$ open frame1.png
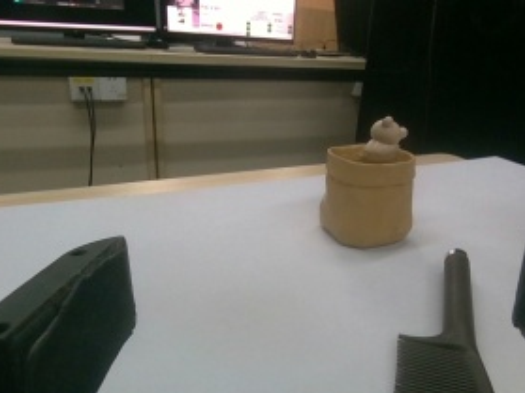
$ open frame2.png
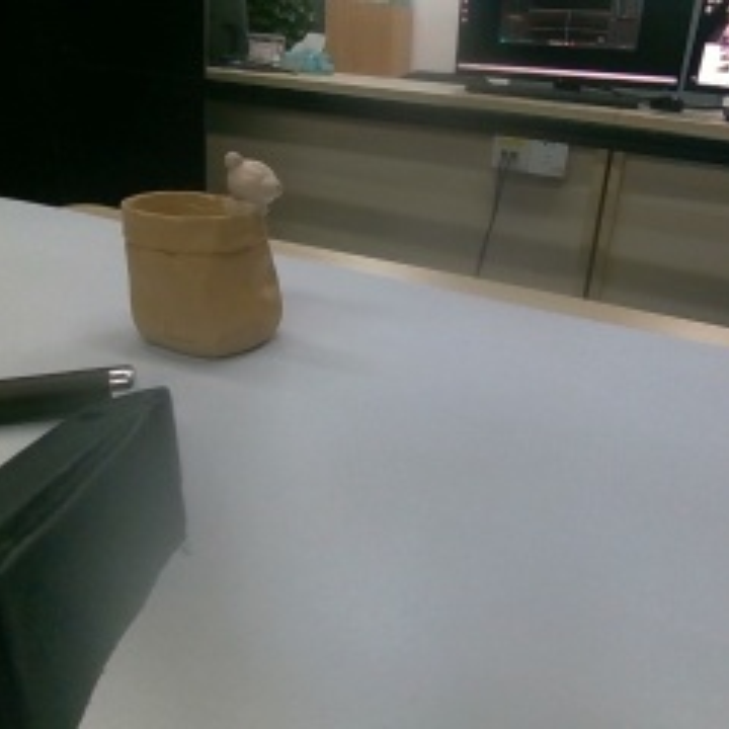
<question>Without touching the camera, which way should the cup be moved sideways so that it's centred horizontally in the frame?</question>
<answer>right</answer>
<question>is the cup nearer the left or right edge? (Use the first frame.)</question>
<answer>right</answer>
